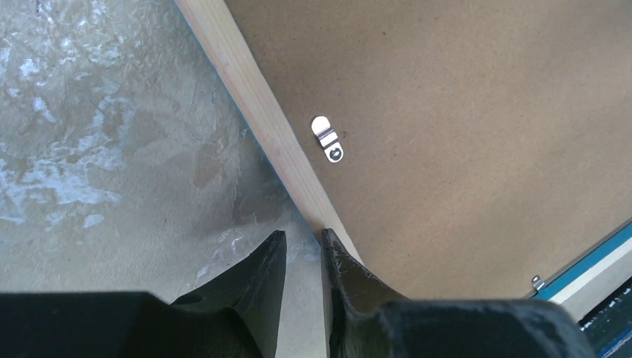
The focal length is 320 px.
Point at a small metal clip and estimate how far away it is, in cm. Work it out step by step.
Position in the image: (323, 132)
Edge pixels: (316, 118), (340, 160)
Size in pixels = √((340 - 316)² + (160 - 118)²) = 48 px
Actual size ≈ 2.3 cm
Distance from the camera = focal length × actual size / size in pixels = 320 × 2.3 / 48 = 15.3 cm
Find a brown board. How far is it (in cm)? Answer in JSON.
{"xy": [470, 92], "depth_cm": 16.6}
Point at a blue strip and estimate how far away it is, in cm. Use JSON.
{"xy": [609, 246], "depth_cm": 26.3}
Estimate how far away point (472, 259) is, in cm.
21.2
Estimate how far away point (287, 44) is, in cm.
12.9
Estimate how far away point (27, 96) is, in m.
0.113
